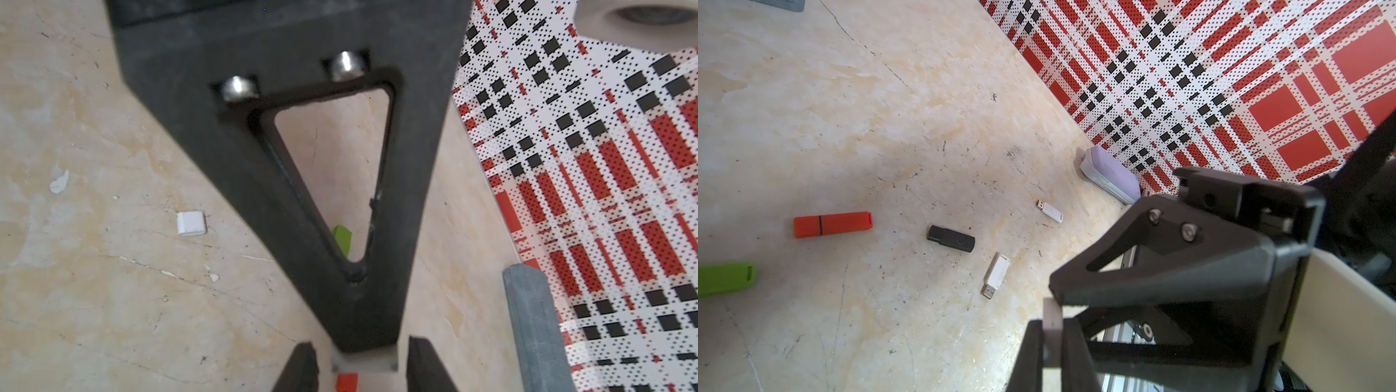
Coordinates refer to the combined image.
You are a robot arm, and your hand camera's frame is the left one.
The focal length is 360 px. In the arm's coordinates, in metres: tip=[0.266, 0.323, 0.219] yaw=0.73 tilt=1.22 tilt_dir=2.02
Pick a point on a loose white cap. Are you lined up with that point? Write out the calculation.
Loose white cap: pixel (192, 222)
Going straight down, the gripper lands at: (360, 370)
Offset right in the image ≈ -0.019 m
Offset up in the image ≈ 0.118 m
Image right, in the arm's axes = (cos(yaw), sin(yaw)) = (cos(0.73), sin(0.73)) = (0.745, 0.667)
Image up, in the arm's axes = (-sin(yaw), cos(yaw)) = (-0.667, 0.745)
Move = offset right × image right + offset up × image up = -0.019 × (0.745, 0.667) + 0.118 × (-0.667, 0.745) = (-0.093, 0.075) m
New position = tip + move = (0.266, 0.323) + (-0.093, 0.075) = (0.173, 0.398) m
Length of the move = √((-0.093)² + 0.075²) = 0.119 m
Lined up (within 0.02 m)? 0.119 ≥ 0.02, so no
